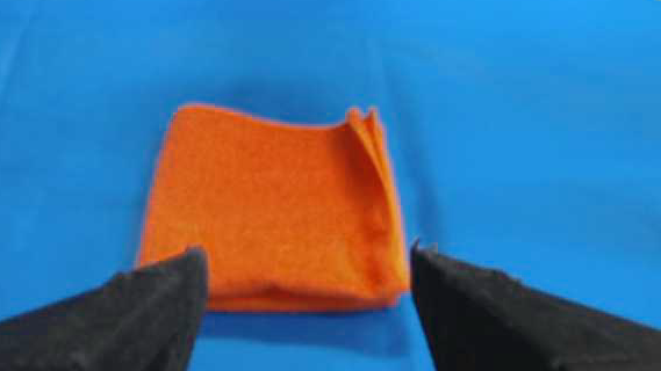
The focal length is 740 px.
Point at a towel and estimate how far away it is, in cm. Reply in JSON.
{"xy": [291, 206], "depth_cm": 44.1}
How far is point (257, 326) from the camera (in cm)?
39.7
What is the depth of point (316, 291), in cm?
38.8
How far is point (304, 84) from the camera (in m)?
0.537
